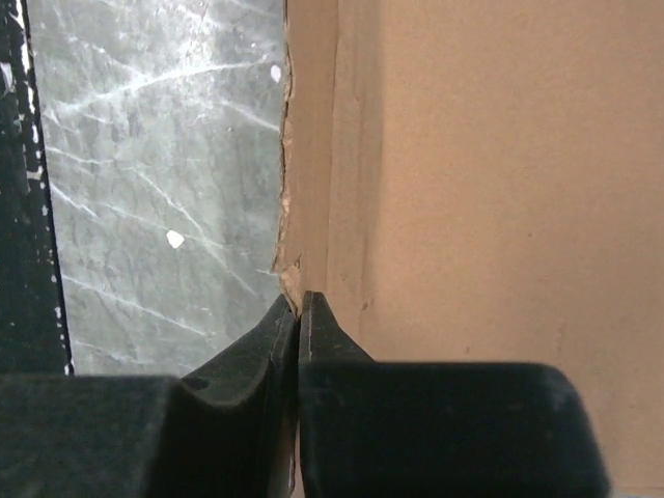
- How far off is pixel x=442, y=201 from whoever took this picture?
A. 305 millimetres B. 185 millimetres C. 501 millimetres D. 112 millimetres
- B
- pixel x=116, y=131 further from lens than pixel x=658, y=57
A. Yes B. No
- A
- Who is nearer to the camera, pixel x=254, y=475 or pixel x=205, y=127?
A. pixel x=205, y=127 B. pixel x=254, y=475
- B
- Okay, pixel x=25, y=368 versus pixel x=136, y=67: which one's closer to the camera?
A. pixel x=136, y=67 B. pixel x=25, y=368
- A
- Pixel x=254, y=475 to pixel x=658, y=57, how far?
A. 198 millimetres B. 315 millimetres
- A
- What's the straight distance from pixel x=442, y=201 over to pixel x=205, y=127?
A. 134 millimetres B. 237 millimetres
- A
